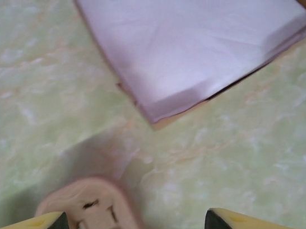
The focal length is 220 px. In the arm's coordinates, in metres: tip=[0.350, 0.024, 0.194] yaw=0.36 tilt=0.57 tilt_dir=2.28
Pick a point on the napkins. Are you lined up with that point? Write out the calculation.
Napkins: pixel (186, 51)
Spot straight below the gripper: (168, 177)
Offset right in the image ≈ 0.029 m
Offset up in the image ≈ 0.148 m
Image right, in the arm's axes = (cos(yaw), sin(yaw)) = (cos(0.36), sin(0.36)) = (0.936, 0.352)
Image up, in the arm's axes = (-sin(yaw), cos(yaw)) = (-0.352, 0.936)
Move = offset right × image right + offset up × image up = 0.029 × (0.936, 0.352) + 0.148 × (-0.352, 0.936) = (-0.025, 0.149) m
New position = tip + move = (0.350, 0.024) + (-0.025, 0.149) = (0.325, 0.173) m
Length of the move = √((-0.025)² + 0.149²) = 0.151 m
Lined up (within 0.02 m)? 0.151 ≥ 0.02, so no
